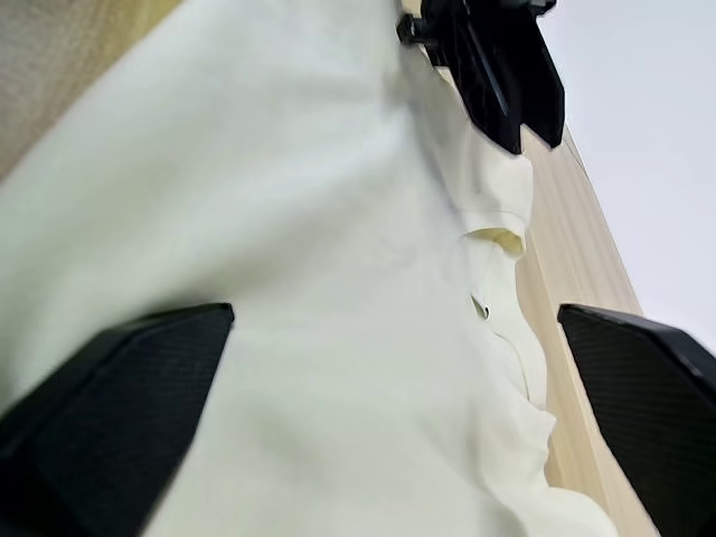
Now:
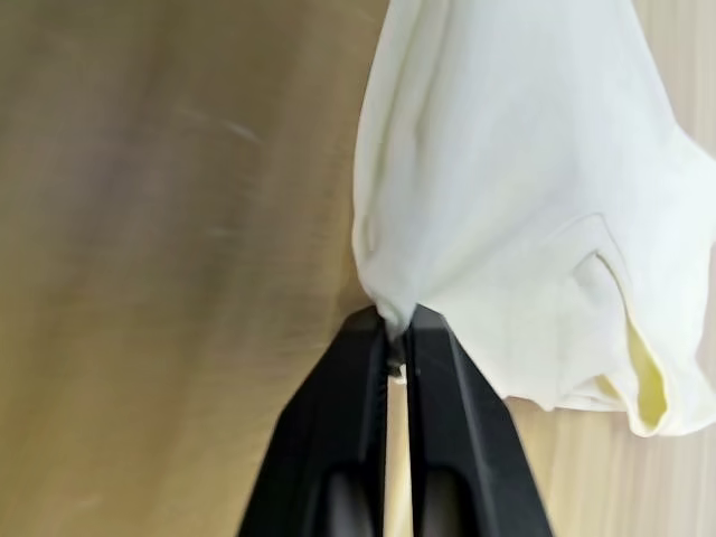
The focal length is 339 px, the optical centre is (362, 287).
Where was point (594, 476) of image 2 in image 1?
out of view
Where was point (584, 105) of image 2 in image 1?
[385, 212]
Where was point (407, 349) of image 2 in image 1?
on the gripper
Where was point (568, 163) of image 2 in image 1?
[383, 277]
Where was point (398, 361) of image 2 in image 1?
on the gripper
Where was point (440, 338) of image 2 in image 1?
on the gripper
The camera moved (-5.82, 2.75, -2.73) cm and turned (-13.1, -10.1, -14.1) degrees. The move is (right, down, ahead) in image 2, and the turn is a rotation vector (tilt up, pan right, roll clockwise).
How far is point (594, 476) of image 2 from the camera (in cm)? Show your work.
Same point in image 1: out of view, so can't triangulate
Depth ≈ 18.8 cm
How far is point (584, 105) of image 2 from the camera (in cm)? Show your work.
Same point in image 1: (385, 212)
Lens distortion: small
With the camera's turn undone = (385, 212) rotated by (13.1, 10.1, 14.1) degrees = (481, 138)
Disparity in x = 481 - 584 = -103 px
Pixels from centre = 481 - 362 = 119 px
Depth = (focal length · move right - pixels from centre · move ahead) / disparity = (339 · (-5.82) - 119 · (-2.73)) / (-103) = (-1972.98 - (-324.87)) / (-103) = -1648.11 / (-103) = 16.0 cm
